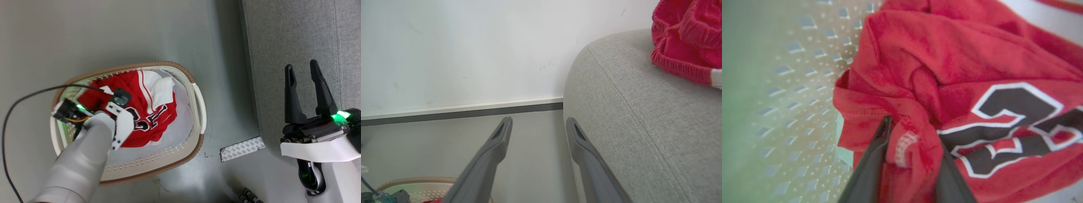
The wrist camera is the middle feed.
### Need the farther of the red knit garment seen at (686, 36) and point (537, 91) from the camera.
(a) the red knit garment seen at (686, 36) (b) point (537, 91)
(b)

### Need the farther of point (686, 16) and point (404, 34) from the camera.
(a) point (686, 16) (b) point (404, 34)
(b)

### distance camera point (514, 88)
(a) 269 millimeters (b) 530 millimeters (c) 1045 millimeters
(b)

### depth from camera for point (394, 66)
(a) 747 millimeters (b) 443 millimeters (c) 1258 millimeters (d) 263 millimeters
(b)

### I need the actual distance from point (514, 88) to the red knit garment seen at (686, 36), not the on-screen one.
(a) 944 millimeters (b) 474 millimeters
(b)

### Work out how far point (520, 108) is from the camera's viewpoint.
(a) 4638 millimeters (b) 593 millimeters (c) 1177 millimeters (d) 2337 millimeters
(b)

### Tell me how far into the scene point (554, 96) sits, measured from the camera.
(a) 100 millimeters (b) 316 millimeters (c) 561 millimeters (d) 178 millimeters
(c)

